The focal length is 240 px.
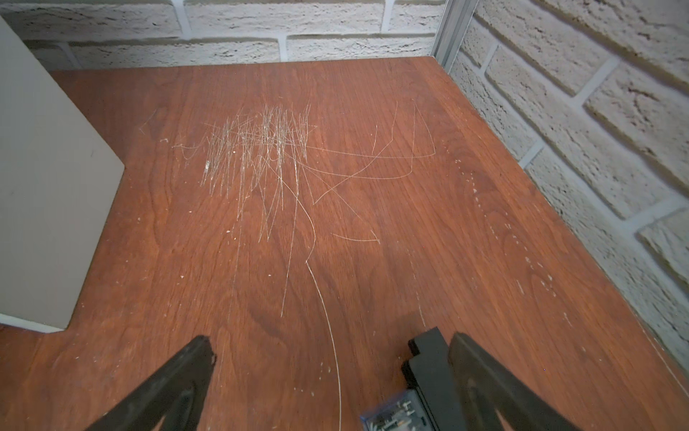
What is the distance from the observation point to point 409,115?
0.313 metres

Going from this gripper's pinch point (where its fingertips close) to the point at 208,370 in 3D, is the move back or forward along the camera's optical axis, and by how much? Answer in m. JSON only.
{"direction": "back", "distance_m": 0.018}

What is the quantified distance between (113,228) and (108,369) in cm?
10.5

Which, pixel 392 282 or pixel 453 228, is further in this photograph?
pixel 453 228

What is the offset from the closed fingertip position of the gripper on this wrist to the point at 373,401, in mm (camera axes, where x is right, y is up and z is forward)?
(23, -60, 56)

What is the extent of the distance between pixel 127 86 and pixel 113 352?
0.311m

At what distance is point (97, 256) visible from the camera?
19.0 cm

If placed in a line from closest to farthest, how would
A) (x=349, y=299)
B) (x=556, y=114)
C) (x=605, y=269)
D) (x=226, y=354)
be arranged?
1. (x=226, y=354)
2. (x=349, y=299)
3. (x=605, y=269)
4. (x=556, y=114)

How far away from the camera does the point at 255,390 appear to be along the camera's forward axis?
15.1 centimetres

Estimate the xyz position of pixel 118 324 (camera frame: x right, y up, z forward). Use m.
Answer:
(-0.149, -0.072, 0.166)

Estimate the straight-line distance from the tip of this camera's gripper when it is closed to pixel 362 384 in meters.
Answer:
0.082

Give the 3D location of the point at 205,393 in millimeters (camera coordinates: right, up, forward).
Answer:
(-40, -52, 75)

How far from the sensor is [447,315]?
18.2 centimetres

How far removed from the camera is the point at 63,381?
14.8 centimetres

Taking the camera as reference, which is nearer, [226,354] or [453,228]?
[226,354]

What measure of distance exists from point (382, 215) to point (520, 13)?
31.3cm

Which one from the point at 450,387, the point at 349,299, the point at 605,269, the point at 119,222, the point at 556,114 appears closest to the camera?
the point at 450,387

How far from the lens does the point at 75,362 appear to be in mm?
153

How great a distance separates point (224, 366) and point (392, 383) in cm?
11.6

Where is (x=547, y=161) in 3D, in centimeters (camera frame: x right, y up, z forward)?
(25.8, 5.8, 29.2)

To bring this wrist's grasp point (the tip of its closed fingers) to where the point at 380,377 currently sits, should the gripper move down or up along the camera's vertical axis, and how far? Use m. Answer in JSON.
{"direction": "down", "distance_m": 0.050}

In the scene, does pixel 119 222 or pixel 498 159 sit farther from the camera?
pixel 498 159

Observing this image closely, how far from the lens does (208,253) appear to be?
19.7 cm

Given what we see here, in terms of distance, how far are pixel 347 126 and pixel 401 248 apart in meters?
0.157

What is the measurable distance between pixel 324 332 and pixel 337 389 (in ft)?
0.105

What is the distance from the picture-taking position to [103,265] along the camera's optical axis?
187 mm

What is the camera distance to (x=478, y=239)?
220mm
